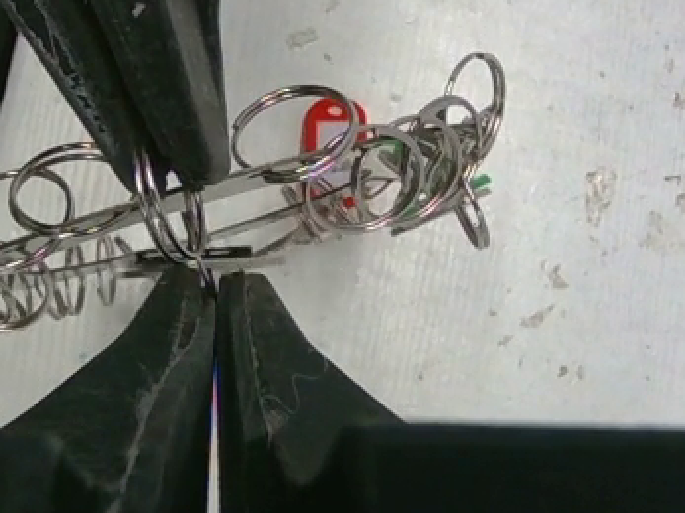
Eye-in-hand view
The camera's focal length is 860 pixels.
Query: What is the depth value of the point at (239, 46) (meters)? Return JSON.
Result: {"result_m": 0.319}
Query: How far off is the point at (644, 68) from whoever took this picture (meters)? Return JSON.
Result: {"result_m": 0.330}
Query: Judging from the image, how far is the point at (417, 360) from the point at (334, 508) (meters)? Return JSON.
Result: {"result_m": 0.278}
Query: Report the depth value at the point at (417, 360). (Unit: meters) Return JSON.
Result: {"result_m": 0.319}
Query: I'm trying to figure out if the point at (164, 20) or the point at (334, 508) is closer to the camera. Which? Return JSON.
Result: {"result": "point at (334, 508)"}
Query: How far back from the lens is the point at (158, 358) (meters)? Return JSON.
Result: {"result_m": 0.102}
